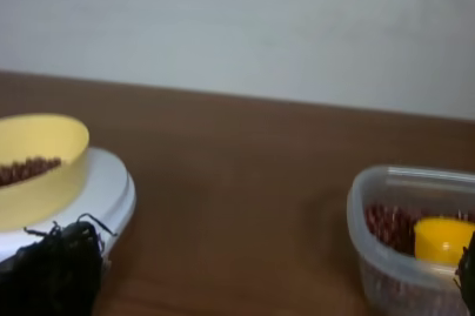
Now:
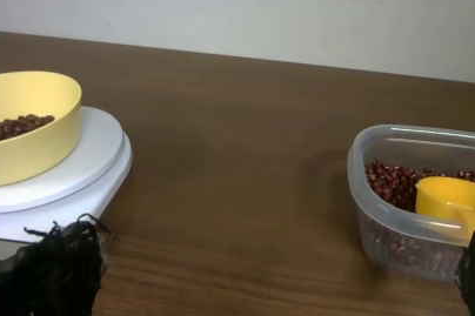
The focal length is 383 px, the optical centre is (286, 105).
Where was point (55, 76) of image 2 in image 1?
[64, 121]
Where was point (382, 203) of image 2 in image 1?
[381, 248]
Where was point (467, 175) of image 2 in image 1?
[465, 216]
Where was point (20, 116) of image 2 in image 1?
[28, 159]
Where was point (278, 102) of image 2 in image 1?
[278, 142]
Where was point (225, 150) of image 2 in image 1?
[226, 191]
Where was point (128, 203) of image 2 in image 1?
[131, 246]
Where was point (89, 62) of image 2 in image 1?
[95, 102]
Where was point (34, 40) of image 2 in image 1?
[42, 80]
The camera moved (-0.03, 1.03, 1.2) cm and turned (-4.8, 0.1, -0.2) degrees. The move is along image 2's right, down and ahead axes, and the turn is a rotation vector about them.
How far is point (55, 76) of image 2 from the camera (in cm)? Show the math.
In image 1: (64, 121)
Lens distortion: small
Without the rotation = (64, 121) rotated by (4.8, -0.1, 0.2) degrees = (63, 88)
Disparity in y = 88 − 76 = 12 px
Pixels from centre = 88 − 105 = -17 px
Depth = (focal length × move down − pixels from centre × move ahead) ÷ disparity = (383 × 1.03 − (-17) × 1.2) ÷ 12 = (394.49 − (-20.4)) ÷ 12 = 414.89 ÷ 12 = 34.6 cm
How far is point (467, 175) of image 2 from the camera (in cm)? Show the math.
In image 1: (465, 216)
Lens distortion: small
Without the rotation = (465, 216) rotated by (4.8, -0.1, 0.2) degrees = (460, 182)
Disparity in x = 460 − 467 = -7 px, too small to triangulate
Estimated depth ≈ 33.1 cm
